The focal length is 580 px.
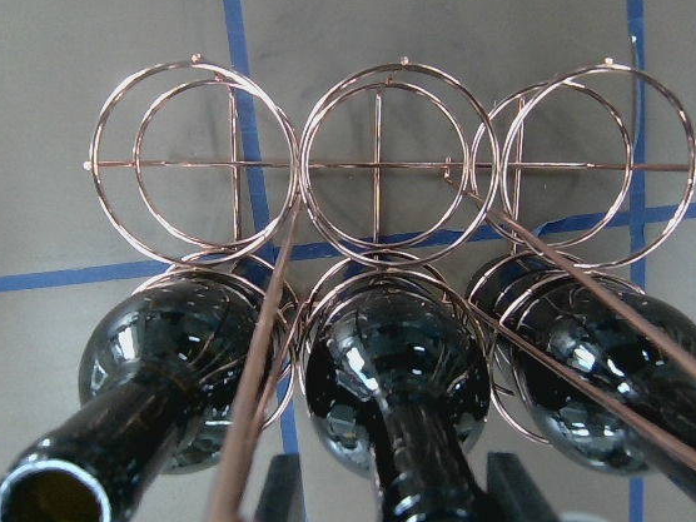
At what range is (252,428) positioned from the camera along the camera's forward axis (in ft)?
0.614

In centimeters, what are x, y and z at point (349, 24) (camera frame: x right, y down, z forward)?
(0.1, -13.9, 34.2)

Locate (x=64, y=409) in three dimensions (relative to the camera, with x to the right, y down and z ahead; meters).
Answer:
(-0.189, 0.099, 0.386)

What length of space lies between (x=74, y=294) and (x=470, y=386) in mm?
278

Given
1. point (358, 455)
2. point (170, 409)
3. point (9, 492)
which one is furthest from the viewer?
point (358, 455)

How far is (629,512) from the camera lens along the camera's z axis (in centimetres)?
40.6

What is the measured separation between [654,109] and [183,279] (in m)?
0.299

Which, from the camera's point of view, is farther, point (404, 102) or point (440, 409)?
point (404, 102)

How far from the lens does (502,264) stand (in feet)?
1.085

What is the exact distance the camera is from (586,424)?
213 mm

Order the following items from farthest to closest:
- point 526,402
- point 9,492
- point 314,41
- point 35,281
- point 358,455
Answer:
point 35,281 > point 314,41 > point 526,402 > point 358,455 > point 9,492

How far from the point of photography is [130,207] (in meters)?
0.360

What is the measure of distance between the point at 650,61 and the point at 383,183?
176 mm

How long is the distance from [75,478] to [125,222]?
0.264 m

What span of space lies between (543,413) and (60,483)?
0.577ft

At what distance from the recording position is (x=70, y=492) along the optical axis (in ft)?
0.404

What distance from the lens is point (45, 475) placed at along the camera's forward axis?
12.1cm

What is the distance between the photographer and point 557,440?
8.93 inches

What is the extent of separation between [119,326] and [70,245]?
17.9 cm

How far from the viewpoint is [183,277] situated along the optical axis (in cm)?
24.1

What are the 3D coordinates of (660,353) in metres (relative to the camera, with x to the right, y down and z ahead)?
(0.109, 0.032, 0.200)

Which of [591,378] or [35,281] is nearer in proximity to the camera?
[591,378]

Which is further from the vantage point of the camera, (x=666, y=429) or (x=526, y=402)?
(x=526, y=402)
